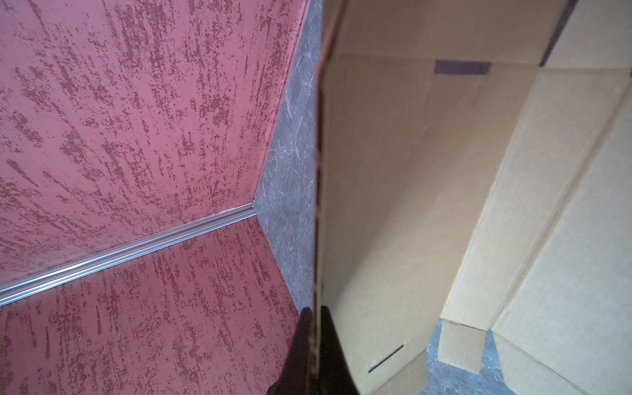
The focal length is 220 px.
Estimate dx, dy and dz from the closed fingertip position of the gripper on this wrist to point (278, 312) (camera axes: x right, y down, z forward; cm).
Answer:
(-10.3, 30.0, 59.4)

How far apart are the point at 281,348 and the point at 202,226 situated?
0.419 metres

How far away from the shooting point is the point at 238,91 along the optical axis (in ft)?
1.275

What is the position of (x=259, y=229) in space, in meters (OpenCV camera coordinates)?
(-0.188, 0.127, 0.793)

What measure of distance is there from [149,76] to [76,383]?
644 millimetres

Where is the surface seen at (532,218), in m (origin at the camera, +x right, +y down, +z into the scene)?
(0.159, 0.018, 0.160)

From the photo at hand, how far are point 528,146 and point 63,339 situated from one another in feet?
2.875

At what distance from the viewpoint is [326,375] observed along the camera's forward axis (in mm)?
60

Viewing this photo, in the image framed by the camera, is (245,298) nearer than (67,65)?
No

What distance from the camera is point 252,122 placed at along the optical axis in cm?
47.0

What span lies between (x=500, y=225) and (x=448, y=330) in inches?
4.99

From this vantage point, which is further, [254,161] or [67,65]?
[254,161]

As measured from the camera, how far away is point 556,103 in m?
0.136

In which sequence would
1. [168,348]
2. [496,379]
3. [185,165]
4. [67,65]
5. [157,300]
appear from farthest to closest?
[157,300]
[168,348]
[185,165]
[67,65]
[496,379]

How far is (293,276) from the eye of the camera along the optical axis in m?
0.609

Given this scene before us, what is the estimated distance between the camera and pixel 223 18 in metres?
0.287

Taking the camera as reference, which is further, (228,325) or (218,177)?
(228,325)

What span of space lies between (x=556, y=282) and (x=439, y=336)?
5.14 inches

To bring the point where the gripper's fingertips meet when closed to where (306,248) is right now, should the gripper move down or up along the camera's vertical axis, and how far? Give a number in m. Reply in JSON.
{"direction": "down", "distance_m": 0.067}

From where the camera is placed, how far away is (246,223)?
78.7cm

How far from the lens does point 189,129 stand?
401 millimetres

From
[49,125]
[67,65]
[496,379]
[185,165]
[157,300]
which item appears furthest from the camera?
[157,300]

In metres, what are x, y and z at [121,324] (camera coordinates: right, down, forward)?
(-0.476, 0.312, 0.555)

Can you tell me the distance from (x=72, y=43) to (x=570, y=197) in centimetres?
45.5

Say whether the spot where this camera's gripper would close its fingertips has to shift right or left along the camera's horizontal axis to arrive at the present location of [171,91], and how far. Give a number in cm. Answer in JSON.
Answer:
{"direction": "left", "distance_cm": 20.7}

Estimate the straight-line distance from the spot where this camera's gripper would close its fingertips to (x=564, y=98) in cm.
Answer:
18.9

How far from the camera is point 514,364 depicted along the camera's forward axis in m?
0.197
